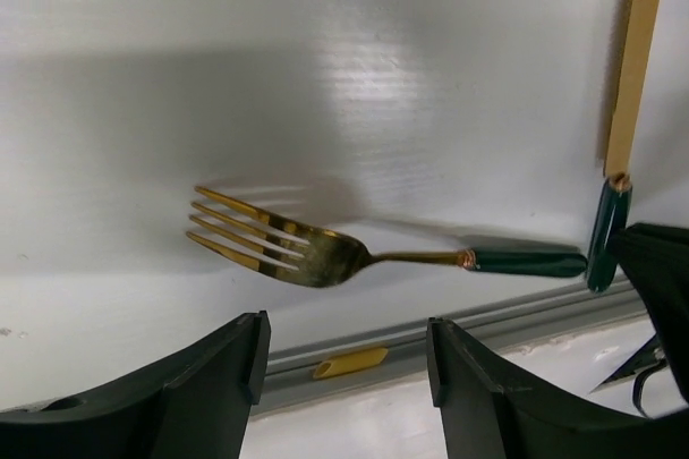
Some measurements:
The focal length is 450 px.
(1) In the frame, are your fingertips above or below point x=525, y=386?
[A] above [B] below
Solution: [A] above
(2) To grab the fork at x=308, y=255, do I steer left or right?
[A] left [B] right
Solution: [A] left
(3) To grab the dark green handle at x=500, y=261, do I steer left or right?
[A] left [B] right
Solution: [B] right
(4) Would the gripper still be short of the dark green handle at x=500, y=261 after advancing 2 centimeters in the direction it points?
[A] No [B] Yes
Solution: [B] Yes
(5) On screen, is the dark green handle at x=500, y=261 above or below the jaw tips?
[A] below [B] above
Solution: [B] above
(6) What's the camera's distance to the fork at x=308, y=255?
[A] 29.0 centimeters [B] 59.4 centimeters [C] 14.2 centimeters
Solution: [C] 14.2 centimeters
